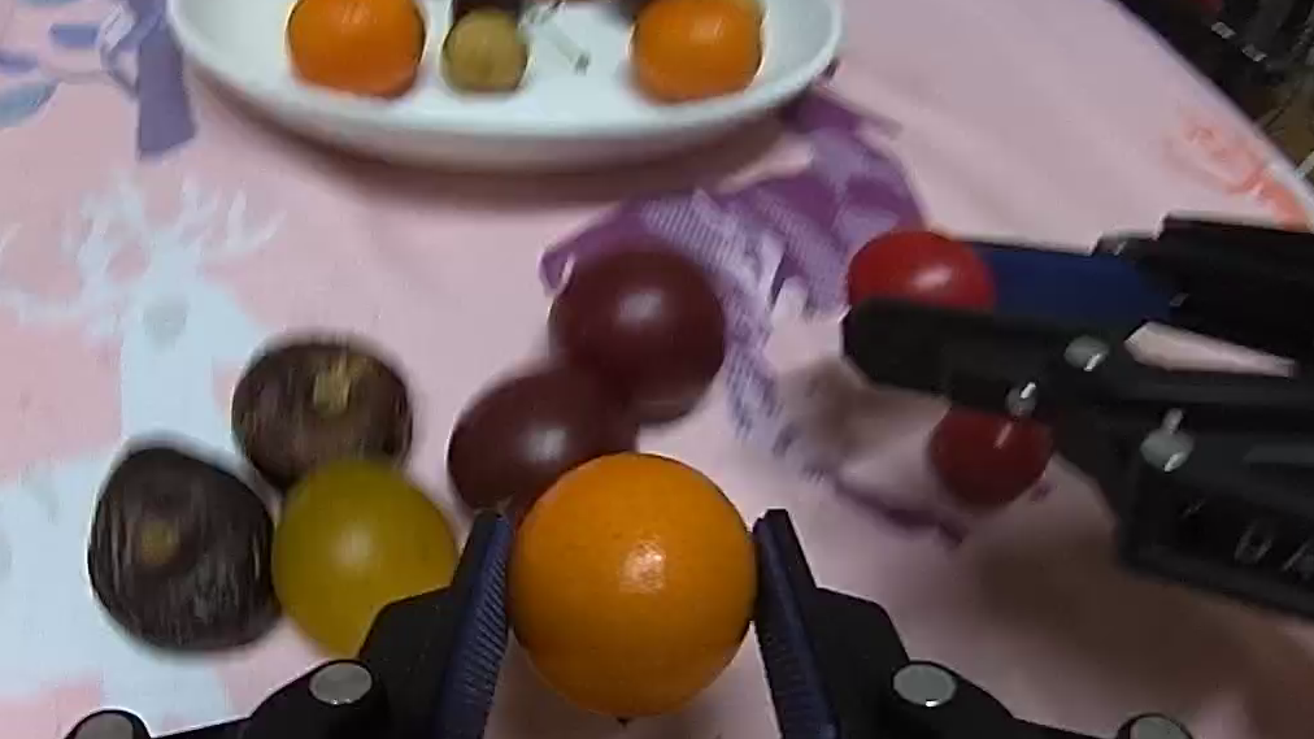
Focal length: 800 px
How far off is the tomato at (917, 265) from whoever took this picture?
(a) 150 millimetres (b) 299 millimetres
(a)
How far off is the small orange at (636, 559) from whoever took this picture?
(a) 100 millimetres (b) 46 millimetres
(a)
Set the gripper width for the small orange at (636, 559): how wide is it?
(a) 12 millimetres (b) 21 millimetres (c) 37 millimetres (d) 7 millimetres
(c)
